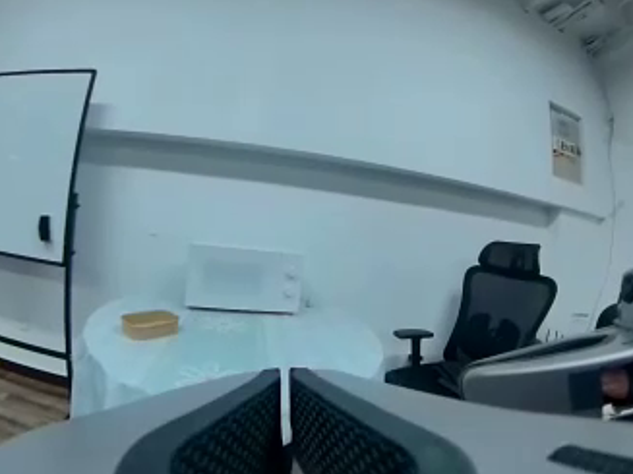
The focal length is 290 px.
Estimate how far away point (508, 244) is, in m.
1.30
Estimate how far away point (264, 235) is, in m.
1.50
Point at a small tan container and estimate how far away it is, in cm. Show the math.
Pixel: (151, 324)
Endpoints: (122, 325), (177, 325)
Apparent size = 177 − 122 = 55 px
True size ≈ 15.8 cm
Distance from the camera = focal length × true size / apparent size = 290 × 15.8 / 55 = 83.3 cm
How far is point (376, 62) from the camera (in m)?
1.40
